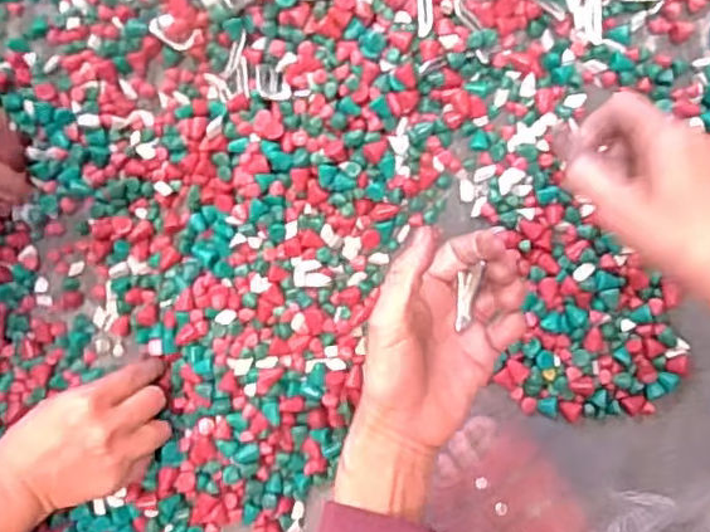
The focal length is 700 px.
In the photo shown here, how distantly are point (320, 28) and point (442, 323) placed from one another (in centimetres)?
23.4

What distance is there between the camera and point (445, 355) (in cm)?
40.2

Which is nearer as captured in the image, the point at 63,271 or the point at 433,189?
the point at 433,189

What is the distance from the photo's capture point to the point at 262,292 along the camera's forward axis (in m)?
0.524

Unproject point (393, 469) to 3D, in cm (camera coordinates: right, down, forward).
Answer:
(2.3, 10.8, 38.0)

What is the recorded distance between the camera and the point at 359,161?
0.502 m

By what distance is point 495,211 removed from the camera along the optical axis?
0.494 m

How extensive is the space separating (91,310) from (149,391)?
0.335 ft

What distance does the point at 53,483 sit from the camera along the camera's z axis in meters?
0.505

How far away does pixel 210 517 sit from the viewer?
55.4 centimetres

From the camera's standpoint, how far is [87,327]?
58.9 cm

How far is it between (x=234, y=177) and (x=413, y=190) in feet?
0.432

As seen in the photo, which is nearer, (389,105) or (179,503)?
(389,105)

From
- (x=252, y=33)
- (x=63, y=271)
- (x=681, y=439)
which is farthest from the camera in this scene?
(x=63, y=271)

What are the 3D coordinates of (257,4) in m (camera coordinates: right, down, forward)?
(-0.068, -0.189, 0.506)

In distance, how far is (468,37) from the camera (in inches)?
18.68

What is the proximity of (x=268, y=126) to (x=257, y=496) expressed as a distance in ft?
0.910

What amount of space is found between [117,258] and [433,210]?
0.822ft

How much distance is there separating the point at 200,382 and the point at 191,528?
0.110 metres

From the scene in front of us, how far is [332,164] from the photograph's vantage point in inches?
19.89

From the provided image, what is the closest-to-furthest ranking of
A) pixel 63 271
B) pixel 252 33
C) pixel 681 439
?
pixel 681 439
pixel 252 33
pixel 63 271

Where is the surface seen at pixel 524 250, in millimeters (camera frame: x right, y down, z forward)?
(121, -11, 484)
